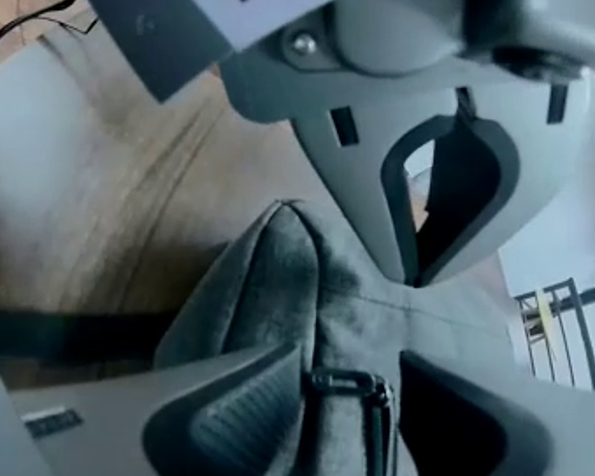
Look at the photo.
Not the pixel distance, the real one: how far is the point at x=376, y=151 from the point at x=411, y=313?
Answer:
10.8 cm
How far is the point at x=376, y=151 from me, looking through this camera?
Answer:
8.9 cm
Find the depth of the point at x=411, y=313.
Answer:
15.1 cm
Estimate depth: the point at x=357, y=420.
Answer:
10.3 cm
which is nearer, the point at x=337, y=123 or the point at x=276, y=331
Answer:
the point at x=337, y=123
